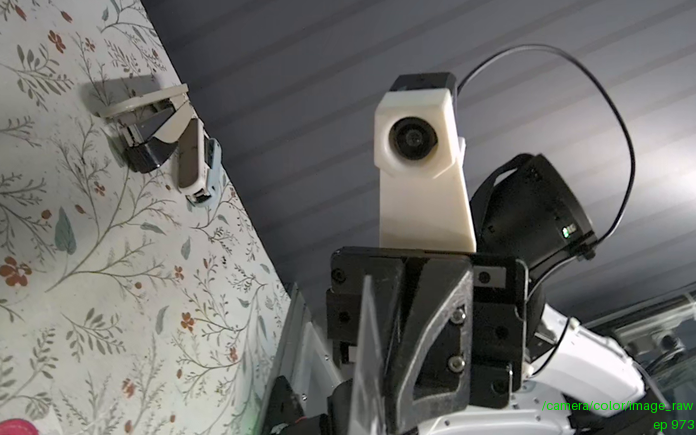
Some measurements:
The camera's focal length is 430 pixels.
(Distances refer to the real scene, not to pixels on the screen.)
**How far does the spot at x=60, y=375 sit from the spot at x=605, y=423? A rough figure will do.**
About 477 millimetres.

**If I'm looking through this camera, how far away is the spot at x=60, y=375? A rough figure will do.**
About 259 millimetres.

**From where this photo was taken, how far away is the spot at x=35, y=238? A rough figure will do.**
About 278 millimetres.

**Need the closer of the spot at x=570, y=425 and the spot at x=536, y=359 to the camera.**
The spot at x=536, y=359.

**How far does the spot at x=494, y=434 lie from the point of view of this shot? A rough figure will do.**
About 417 millimetres.

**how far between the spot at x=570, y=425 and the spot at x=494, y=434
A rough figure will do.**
About 86 millimetres.

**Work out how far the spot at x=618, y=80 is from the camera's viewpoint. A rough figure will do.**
About 613 millimetres.

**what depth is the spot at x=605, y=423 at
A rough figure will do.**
About 420 millimetres.

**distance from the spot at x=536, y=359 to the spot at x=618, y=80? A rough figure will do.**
About 474 millimetres.

